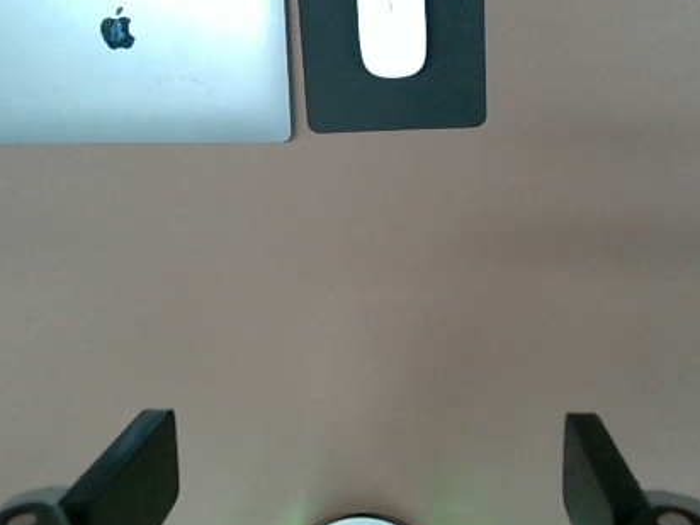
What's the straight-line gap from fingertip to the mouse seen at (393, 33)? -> The mouse seen at (393, 33) is located 447 mm from the end effector's fingertips.
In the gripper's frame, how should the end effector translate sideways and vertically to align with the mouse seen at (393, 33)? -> Aligning the claw with the mouse seen at (393, 33) in the gripper's own frame takes 6 mm to the left and 167 mm up.
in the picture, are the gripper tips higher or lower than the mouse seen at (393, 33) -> The gripper tips are lower in the picture.
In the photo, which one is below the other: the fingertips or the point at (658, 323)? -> The fingertips appear below the point at (658, 323) in the photo.
